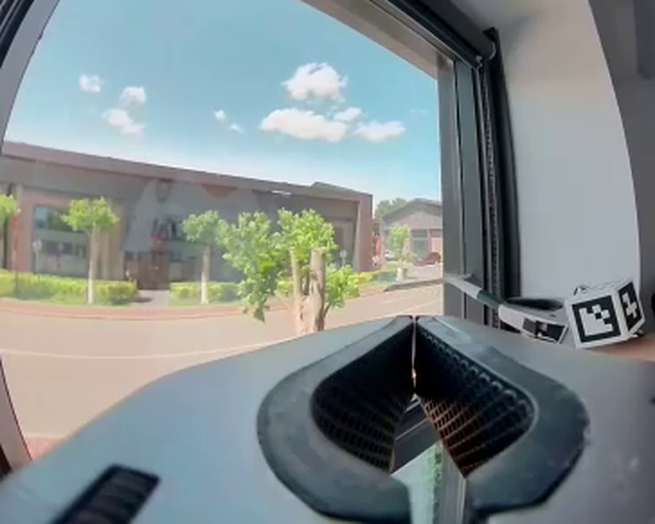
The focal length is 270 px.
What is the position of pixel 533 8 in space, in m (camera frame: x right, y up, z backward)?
(0.473, 0.611, -0.341)

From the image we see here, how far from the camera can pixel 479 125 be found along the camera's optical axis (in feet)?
1.672

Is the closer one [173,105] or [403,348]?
[403,348]

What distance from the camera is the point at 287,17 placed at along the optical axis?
1.137 ft

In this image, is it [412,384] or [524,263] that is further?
[524,263]

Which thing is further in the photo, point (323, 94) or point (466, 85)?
point (466, 85)

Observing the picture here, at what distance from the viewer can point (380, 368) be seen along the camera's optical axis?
9.6 centimetres

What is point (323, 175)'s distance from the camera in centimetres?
43.5

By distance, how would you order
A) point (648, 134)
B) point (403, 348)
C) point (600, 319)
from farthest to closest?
point (648, 134) → point (600, 319) → point (403, 348)

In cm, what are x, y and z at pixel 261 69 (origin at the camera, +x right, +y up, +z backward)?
(-11.6, 27.5, -35.2)

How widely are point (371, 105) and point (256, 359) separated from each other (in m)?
0.502

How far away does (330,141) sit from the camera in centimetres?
43.1

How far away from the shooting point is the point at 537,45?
37.6 centimetres

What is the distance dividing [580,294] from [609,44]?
128.2 centimetres

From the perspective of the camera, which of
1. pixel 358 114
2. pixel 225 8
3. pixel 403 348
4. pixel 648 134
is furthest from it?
pixel 648 134

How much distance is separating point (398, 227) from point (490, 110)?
14.40 inches

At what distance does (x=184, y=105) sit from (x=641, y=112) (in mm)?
1804

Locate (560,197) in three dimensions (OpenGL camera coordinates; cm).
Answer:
(47.8, 11.1, -41.9)

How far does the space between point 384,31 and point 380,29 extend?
0.011 m

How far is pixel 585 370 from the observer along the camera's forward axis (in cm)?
5.4

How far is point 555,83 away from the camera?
0.369 m

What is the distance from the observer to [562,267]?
0.441 m

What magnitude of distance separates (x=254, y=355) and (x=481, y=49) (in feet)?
2.420
